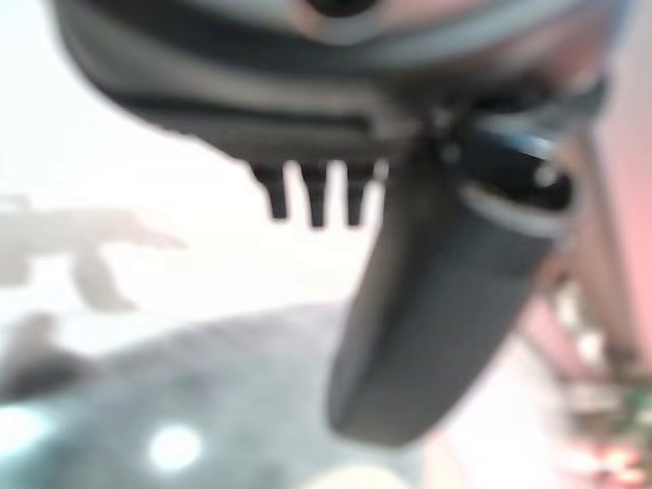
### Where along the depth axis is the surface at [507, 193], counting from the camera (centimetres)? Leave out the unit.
5

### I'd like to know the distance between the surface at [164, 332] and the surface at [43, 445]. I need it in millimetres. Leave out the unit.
130

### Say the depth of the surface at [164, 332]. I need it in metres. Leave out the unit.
0.24

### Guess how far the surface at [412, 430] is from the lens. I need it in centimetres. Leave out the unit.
8

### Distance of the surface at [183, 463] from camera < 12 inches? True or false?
true

